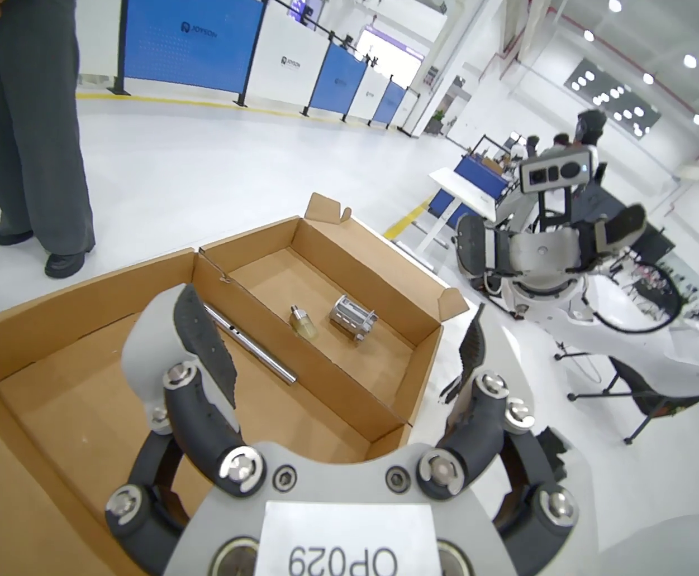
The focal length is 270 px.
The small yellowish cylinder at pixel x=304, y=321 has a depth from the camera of 37.3 cm.
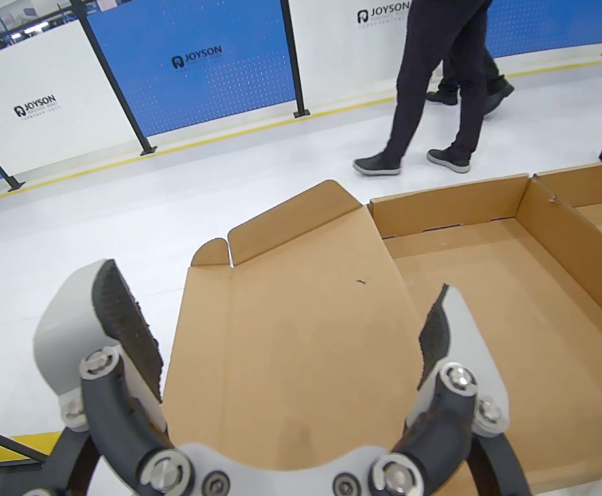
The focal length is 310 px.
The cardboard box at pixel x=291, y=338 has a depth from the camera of 31.4 cm.
